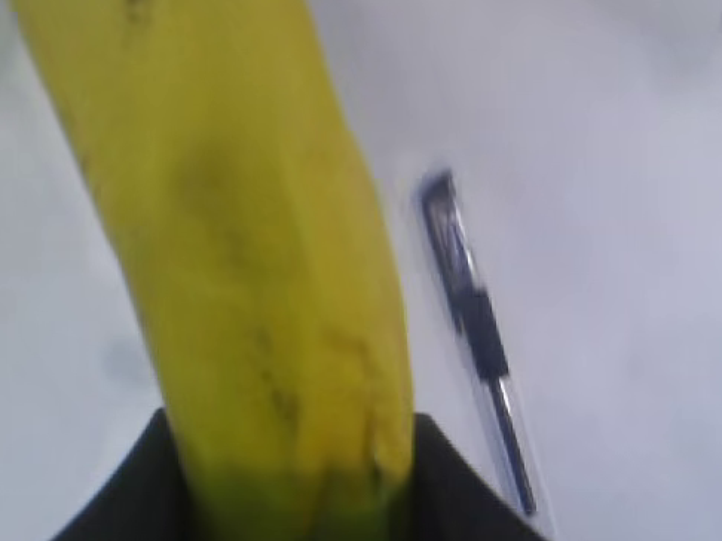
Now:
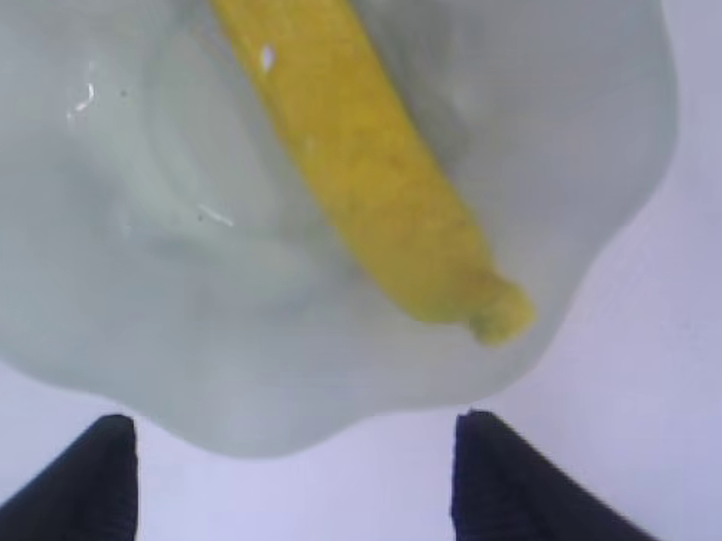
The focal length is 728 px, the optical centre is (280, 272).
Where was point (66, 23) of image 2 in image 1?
out of view
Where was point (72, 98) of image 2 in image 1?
out of view
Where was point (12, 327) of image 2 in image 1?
out of view
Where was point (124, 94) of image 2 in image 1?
out of view
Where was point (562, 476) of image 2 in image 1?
on the gripper
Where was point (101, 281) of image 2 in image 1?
out of view
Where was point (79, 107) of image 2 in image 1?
out of view
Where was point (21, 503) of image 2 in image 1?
on the gripper
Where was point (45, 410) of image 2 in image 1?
out of view
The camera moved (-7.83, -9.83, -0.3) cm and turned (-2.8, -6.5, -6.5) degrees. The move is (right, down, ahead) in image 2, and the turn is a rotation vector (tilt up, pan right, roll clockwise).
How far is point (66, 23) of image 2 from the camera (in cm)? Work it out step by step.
Same point in image 1: out of view, so can't triangulate
Depth by eye: about 23.9 cm
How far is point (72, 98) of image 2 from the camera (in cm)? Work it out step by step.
Same point in image 1: out of view, so can't triangulate
Depth by eye: about 24.3 cm
